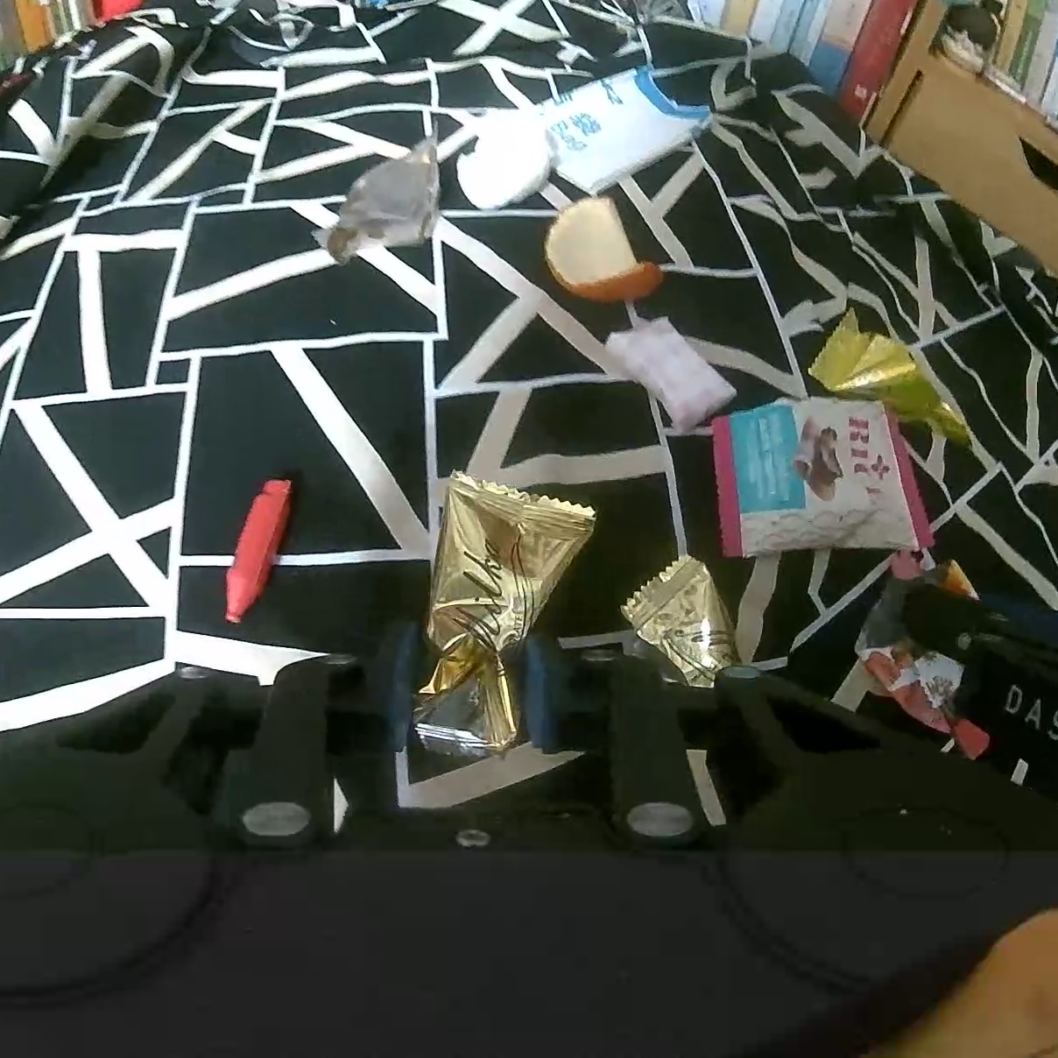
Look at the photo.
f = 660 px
Prompt: Suppose a detector swapped the horizontal pixel positions of the white tissue and the pink-white sachet located at (670, 367), with x growing rightward. Would the x-value it gives the white tissue be too large or too small?
Response: too large

Prompt: If the camera may only move in a straight line, which of the red crayon or the blue-and-white booklet is the shorter trip to bump?
Response: the red crayon

Prompt: If a card slides sideways across the lens and the red crayon is still visible after the gold candy wrapper located at (504, 568) is hidden, which side did the card come from, left or right?
Response: right

Prompt: To slide the RICE snack packet located at (814, 476) until it touches the white tissue, which way, right or left, must the RICE snack packet located at (814, 476) be pushed as seen in the image?
Response: left

Prompt: If you cut the picture in two and binned the half with the RICE snack packet located at (814, 476), which half, left or right, did you bin?
Response: right

Prompt: Which piece, right or left, would the silver wrapper located at (390, 205) land in if the picture were sliced top to bottom at a point between the pink-white sachet located at (670, 367) and the silver wrapper located at (390, 205)?
Response: left

